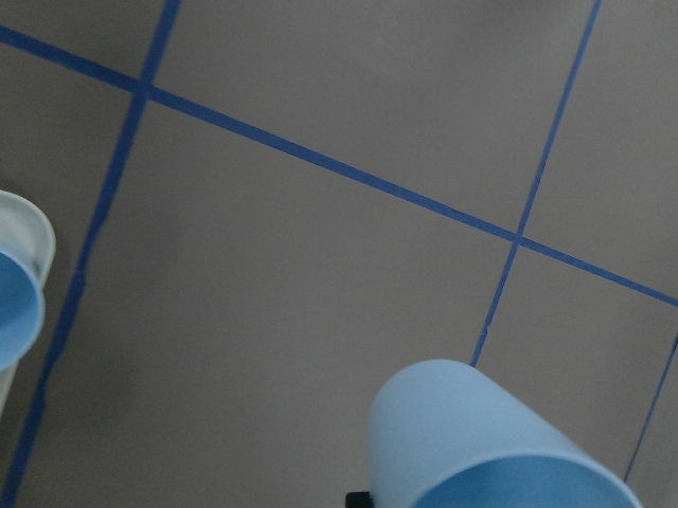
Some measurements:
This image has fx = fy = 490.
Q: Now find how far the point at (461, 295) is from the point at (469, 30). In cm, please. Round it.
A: 26 cm.
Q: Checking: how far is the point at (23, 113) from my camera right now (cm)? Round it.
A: 32 cm.
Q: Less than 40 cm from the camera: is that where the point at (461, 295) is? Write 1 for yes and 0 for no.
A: 0
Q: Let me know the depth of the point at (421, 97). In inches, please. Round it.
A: 18 in.
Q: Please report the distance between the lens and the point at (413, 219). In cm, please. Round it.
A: 47 cm.
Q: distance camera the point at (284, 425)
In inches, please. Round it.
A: 18 in.
